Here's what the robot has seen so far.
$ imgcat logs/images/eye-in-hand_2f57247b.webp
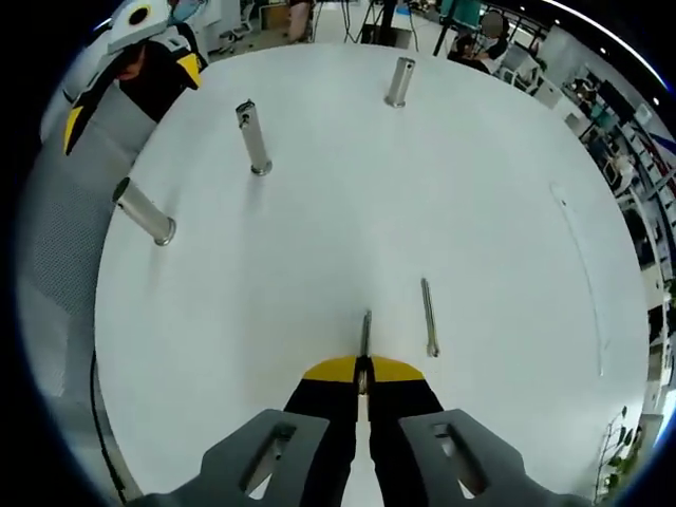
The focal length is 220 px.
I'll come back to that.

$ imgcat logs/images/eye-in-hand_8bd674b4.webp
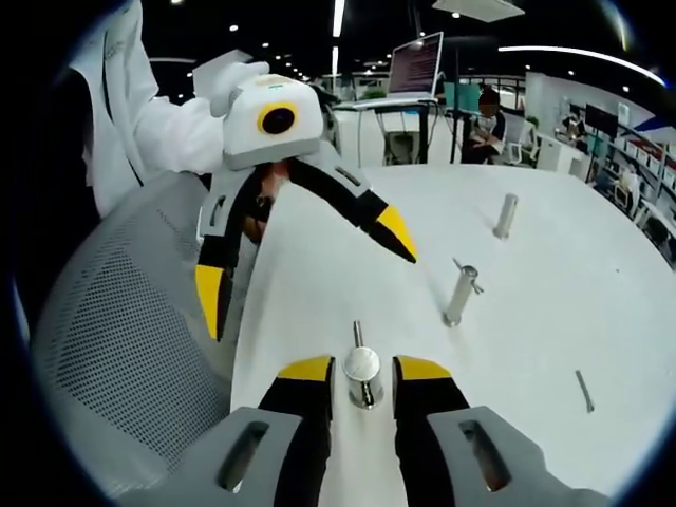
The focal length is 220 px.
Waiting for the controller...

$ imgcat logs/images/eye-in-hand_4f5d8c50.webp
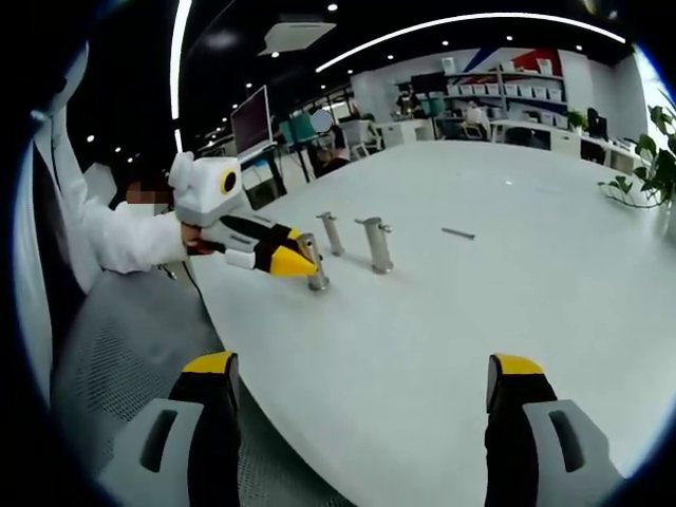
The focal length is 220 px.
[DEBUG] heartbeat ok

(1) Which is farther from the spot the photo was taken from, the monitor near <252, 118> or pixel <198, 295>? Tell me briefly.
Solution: The monitor near <252, 118> is deeper.
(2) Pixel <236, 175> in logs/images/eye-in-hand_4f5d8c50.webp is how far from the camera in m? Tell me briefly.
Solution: Depth: 0.208 meters.
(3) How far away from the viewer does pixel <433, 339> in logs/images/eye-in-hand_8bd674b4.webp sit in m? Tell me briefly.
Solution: I'd estimate 0.175 meters.
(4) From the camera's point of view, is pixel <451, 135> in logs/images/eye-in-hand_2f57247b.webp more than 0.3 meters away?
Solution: no
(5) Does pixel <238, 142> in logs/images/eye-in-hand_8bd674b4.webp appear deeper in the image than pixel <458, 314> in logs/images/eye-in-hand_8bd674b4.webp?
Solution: no
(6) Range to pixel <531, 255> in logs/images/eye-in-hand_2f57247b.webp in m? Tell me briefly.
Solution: About 0.164 meters.
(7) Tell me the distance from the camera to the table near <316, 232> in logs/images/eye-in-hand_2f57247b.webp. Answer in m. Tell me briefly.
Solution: 0.151 meters or so.
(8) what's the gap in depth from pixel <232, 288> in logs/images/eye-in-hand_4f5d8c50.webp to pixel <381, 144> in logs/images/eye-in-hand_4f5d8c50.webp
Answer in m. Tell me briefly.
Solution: Pixel <381, 144> in logs/images/eye-in-hand_4f5d8c50.webp sits 2.942 meters further back.
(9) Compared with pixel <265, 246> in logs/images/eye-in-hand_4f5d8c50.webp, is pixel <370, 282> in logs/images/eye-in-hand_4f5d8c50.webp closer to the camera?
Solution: no
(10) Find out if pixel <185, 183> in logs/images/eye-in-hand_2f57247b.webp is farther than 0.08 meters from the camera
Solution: yes
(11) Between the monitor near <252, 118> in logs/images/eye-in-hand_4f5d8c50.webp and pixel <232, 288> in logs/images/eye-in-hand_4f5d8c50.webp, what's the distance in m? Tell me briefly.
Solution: Just about 0.767 meters.
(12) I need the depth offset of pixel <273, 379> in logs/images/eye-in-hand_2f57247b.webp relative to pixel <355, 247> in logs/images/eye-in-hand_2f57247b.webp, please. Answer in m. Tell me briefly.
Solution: Around -0.036 meters, I think.
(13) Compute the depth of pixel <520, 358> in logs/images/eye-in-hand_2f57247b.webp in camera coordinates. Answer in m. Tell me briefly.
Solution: Around 0.129 meters.
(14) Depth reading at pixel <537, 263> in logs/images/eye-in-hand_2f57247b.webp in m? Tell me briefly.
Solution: It's roughly 0.162 meters from the lens.
